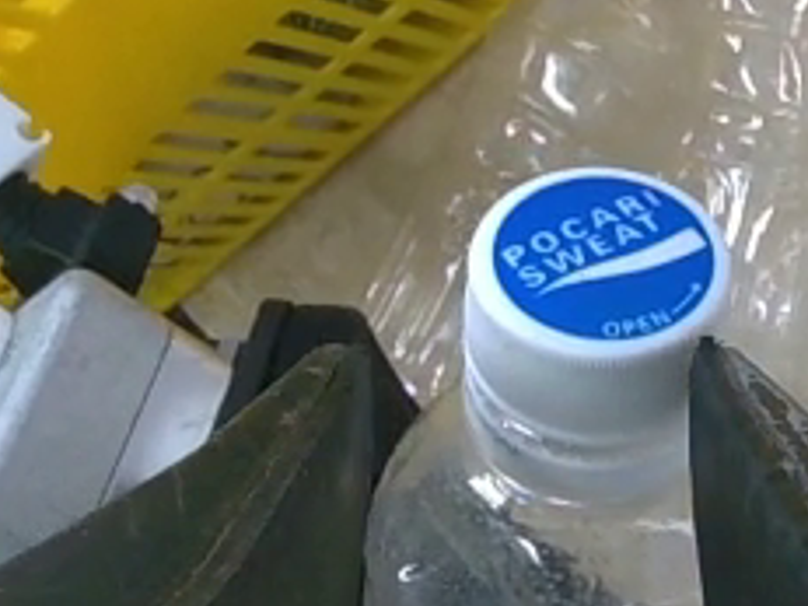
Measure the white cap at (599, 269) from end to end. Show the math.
Actual size ≈ 3.2 cm
Endpoints: (545, 434), (632, 171)
Size in pixels = sqrt((632 - 545)^2 + (434 - 171)^2) = 277 px
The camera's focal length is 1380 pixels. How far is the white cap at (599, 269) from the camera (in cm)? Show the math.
Distance from the camera = focal length * actual size / size in pixels = 1380 * 3.2 / 277 = 15.9 cm
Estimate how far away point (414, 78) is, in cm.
51.4
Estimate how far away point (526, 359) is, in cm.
14.7
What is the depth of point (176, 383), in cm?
16.5
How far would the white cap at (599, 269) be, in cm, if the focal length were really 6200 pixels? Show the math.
Distance from the camera = focal length * actual size / size in pixels = 6200 * 3.2 / 277 = 71.6 cm
